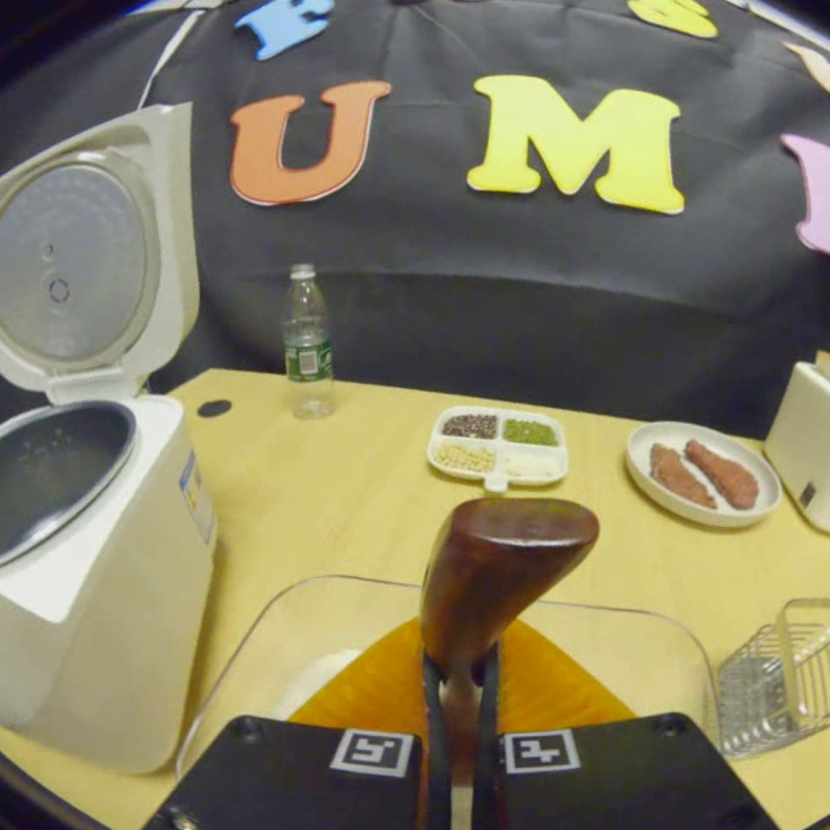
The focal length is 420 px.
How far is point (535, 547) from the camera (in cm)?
7.3
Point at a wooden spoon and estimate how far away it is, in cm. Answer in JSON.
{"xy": [505, 552], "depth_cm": 7.4}
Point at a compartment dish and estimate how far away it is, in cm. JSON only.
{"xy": [497, 445], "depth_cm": 47.5}
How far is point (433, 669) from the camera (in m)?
0.103
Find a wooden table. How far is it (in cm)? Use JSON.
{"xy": [347, 494], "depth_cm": 39.3}
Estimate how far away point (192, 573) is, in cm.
21.9
